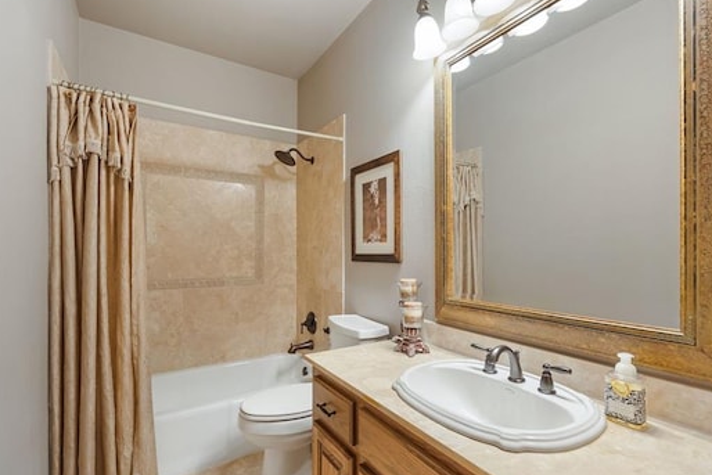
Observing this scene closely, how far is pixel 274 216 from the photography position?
9.18 ft

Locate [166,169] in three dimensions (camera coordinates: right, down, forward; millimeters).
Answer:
(-1287, -457, 2442)

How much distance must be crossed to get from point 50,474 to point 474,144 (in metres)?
2.26

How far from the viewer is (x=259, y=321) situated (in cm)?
268

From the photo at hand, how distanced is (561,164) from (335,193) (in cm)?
147

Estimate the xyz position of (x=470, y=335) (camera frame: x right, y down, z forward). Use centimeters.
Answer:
(44, 38, 131)

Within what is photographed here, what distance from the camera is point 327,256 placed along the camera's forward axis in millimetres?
2404

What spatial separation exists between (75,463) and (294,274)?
65.3 inches

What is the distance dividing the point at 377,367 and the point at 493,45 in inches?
49.2

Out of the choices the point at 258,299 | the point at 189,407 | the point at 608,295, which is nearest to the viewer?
the point at 608,295

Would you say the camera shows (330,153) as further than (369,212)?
Yes

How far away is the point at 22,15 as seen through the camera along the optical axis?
4.02 feet

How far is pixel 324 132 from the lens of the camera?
8.11 ft

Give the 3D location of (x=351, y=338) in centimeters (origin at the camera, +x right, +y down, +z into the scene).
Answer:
(-2, 52, 177)

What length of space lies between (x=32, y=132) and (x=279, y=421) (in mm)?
1538

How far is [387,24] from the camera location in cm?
185

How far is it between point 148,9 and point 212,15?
35 centimetres

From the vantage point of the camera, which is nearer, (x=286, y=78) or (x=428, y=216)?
(x=428, y=216)

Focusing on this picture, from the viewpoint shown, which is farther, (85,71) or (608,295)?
(85,71)

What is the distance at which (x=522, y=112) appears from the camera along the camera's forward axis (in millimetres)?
1197

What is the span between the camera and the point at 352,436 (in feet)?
3.51

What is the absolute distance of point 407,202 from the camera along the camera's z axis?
5.50 feet

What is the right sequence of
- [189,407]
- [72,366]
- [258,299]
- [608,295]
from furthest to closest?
[258,299] > [189,407] > [72,366] > [608,295]
